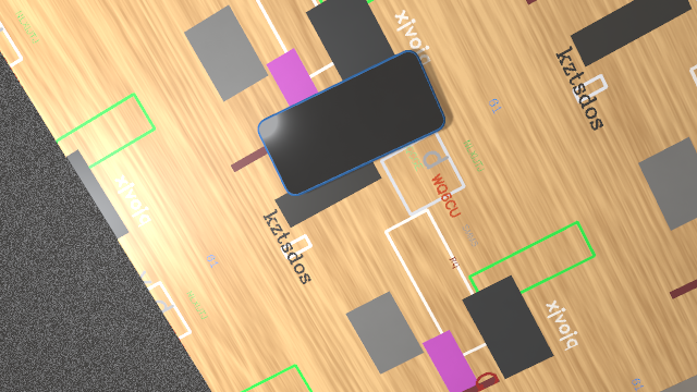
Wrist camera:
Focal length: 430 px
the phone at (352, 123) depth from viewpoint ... 345mm
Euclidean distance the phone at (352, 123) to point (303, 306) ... 165mm
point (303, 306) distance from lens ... 376mm
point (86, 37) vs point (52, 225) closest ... Point (86, 37)
